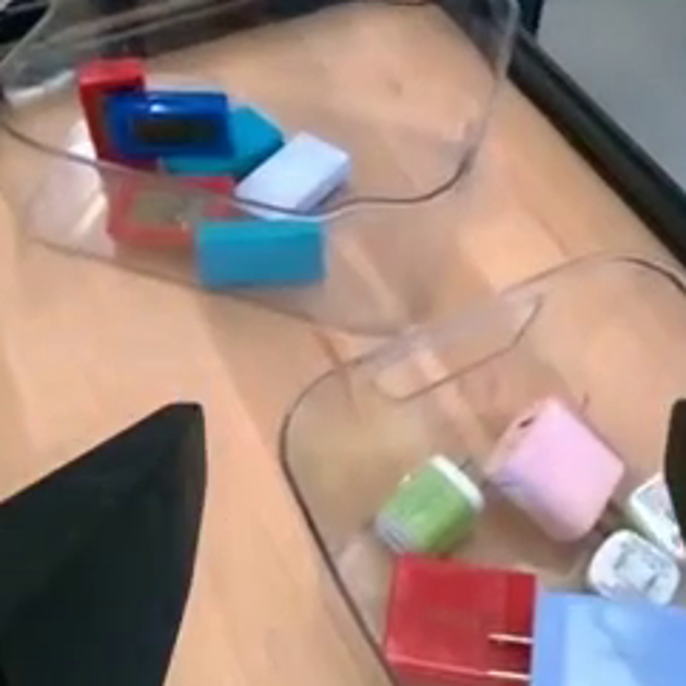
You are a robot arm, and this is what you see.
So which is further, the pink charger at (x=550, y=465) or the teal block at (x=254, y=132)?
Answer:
teal block
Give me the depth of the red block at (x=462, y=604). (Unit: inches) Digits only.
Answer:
13.7
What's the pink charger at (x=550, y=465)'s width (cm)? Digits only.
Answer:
4.8
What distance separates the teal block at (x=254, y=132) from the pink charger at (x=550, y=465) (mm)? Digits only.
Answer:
254
